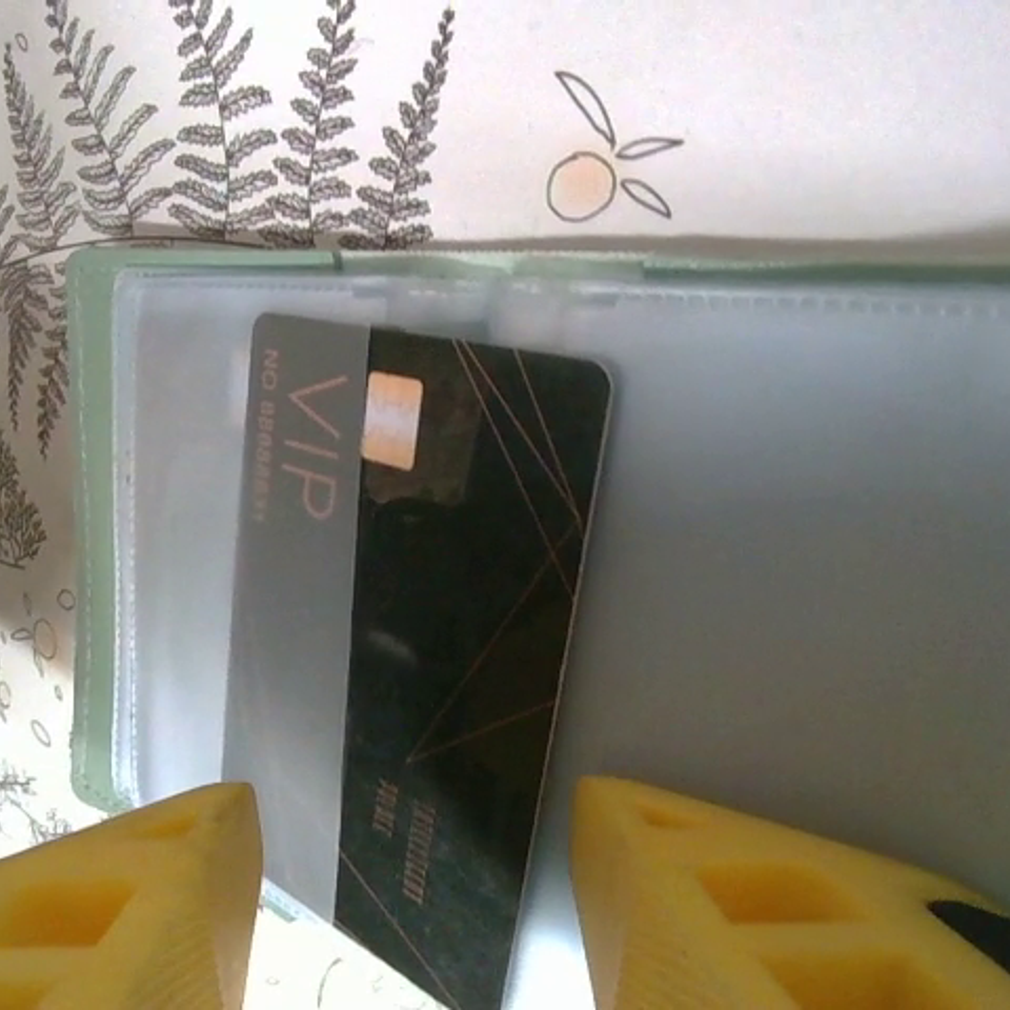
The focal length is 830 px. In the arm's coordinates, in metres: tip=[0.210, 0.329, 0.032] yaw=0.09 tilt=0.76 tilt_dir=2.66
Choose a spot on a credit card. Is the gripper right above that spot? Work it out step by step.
Credit card: at (440, 632)
Going straight down, the gripper lands at: (490, 774)
Error right in the picture ≈ -0.006 m
Error up in the picture ≈ 0.018 m
Picture right, in the arm's axes = (cos(yaw), sin(yaw)) = (cos(0.09), sin(0.09)) = (0.996, 0.090)
Picture up, in the arm's axes = (-sin(yaw), cos(yaw)) = (-0.090, 0.996)
Move = error right × picture right + error up × picture up = -0.006 × (0.996, 0.090) + 0.018 × (-0.090, 0.996) = (-0.008, 0.017) m
New position = tip + move = (0.210, 0.329) + (-0.008, 0.017) = (0.202, 0.346) m
Distance to move = √((-0.008)² + 0.017²) = 0.019 m
Lined up (within 0.02 m)? 0.019 < 0.02, so yes
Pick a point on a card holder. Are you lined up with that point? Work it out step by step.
Card holder: at (97, 527)
Going straight down, the gripper lands at: (490, 774)
Error right in the picture ≈ -0.087 m
Error up in the picture ≈ 0.029 m
Picture right, in the arm's axes = (cos(yaw), sin(yaw)) = (cos(0.09), sin(0.09)) = (0.996, 0.090)
Picture up, in the arm's axes = (-sin(yaw), cos(yaw)) = (-0.090, 0.996)
Move = error right × picture right + error up × picture up = -0.087 × (0.996, 0.090) + 0.029 × (-0.090, 0.996) = (-0.089, 0.021) m
New position = tip + move = (0.210, 0.329) + (-0.089, 0.021) = (0.121, 0.350) m
Distance to move = √((-0.089)² + 0.021²) = 0.091 m
Lined up (within 0.02 m)? 0.091 ≥ 0.02, so no
